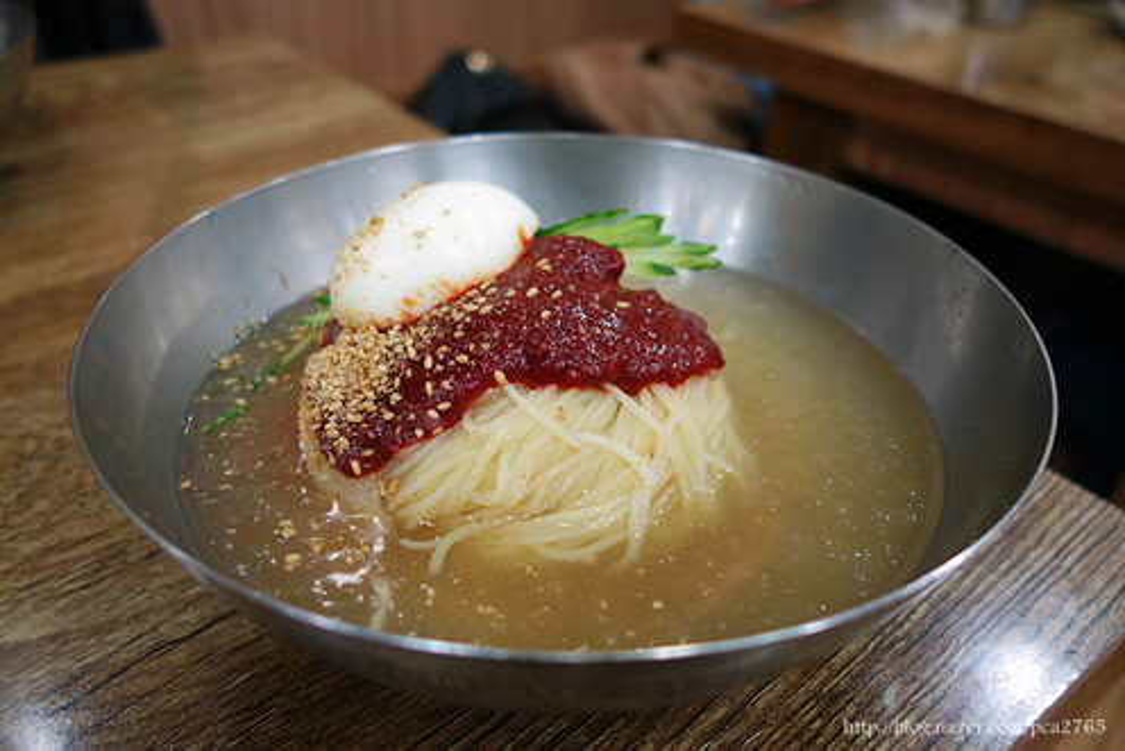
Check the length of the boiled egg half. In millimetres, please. around 50 millimetres
